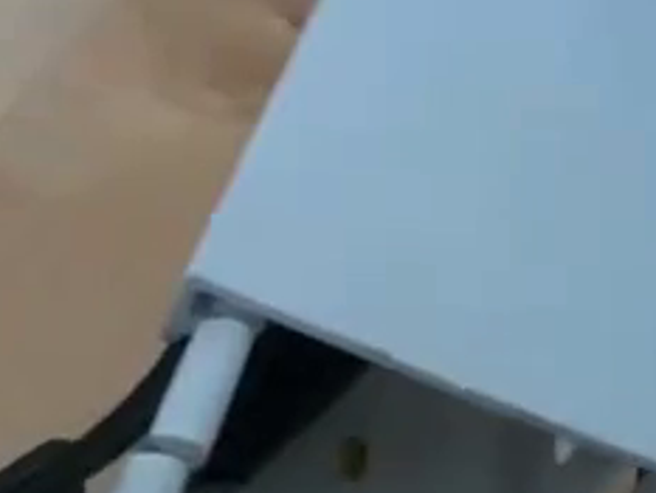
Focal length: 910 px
What distance is pixel (426,164) from the camera at? Answer in millimetres.
=> 90 mm
Which sits in front relative to the camera, pixel (26,364) or pixel (35,23)?
=> Pixel (26,364)
camera to pixel (226,488) distance pls
Answer in millimetres.
=> 110 mm
